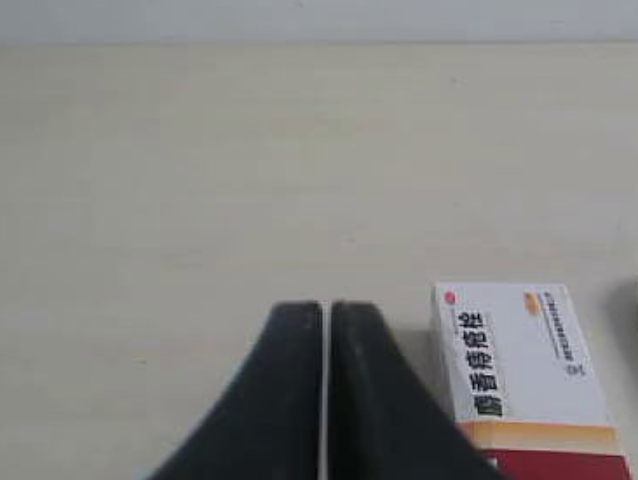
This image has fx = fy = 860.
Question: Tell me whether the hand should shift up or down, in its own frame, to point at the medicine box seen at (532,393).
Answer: Down

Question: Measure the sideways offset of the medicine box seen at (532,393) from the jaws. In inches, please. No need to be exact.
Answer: Right by 3 in

